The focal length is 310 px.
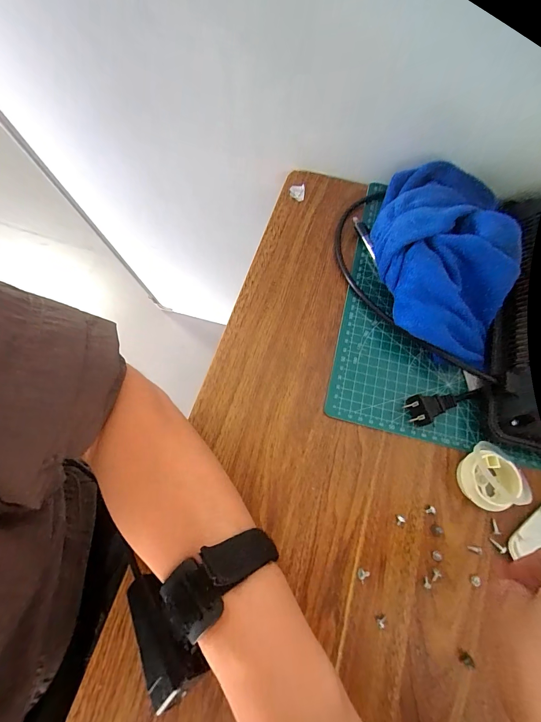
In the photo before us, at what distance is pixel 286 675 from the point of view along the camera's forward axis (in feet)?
0.522

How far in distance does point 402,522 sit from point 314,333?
0.188m

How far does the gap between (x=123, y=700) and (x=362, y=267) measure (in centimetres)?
42.2

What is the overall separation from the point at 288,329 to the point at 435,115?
0.957ft

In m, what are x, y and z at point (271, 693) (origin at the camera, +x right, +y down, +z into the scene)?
(0.001, 0.166, 0.157)

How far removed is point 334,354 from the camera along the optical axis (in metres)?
0.317

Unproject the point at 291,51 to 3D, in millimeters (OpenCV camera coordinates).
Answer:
(13, -187, 189)

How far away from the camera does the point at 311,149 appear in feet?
1.211

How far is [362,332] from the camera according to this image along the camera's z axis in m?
0.325

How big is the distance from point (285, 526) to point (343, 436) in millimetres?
93

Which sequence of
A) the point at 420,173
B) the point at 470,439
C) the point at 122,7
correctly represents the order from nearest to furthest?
the point at 122,7, the point at 470,439, the point at 420,173

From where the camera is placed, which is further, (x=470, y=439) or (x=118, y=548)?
(x=118, y=548)

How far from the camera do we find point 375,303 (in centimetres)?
33.7

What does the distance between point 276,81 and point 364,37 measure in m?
0.062

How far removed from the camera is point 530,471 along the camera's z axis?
283 millimetres

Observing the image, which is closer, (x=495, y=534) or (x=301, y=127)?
(x=495, y=534)

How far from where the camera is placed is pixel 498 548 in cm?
26.2

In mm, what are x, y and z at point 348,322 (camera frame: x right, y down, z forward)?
(81, -40, 329)

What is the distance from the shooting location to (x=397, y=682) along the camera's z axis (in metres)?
0.234

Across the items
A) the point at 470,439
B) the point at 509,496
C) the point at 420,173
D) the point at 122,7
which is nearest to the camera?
the point at 122,7

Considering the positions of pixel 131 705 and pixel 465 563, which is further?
pixel 465 563

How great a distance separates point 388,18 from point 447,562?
1.300ft

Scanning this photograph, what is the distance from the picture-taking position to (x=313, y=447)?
0.945 feet
